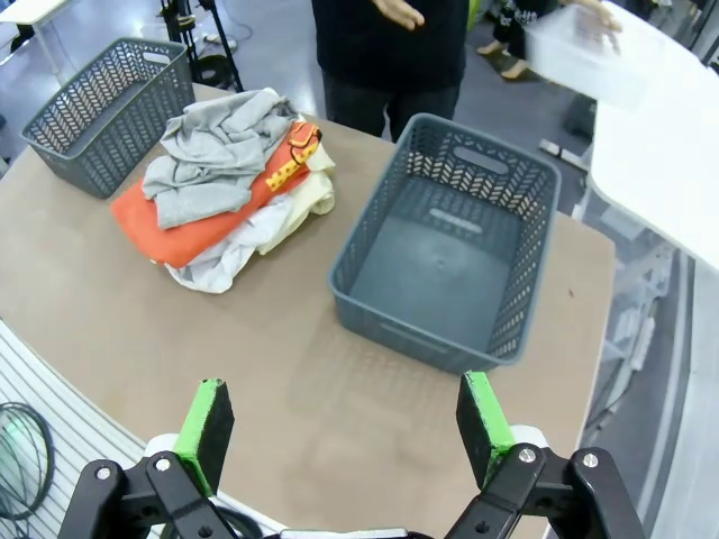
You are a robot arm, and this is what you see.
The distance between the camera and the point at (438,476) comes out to 45.8 centimetres.
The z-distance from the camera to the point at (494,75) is 215.7 centimetres.
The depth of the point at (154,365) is 49.9 centimetres.
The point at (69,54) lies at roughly 223.5 centimetres from the camera.
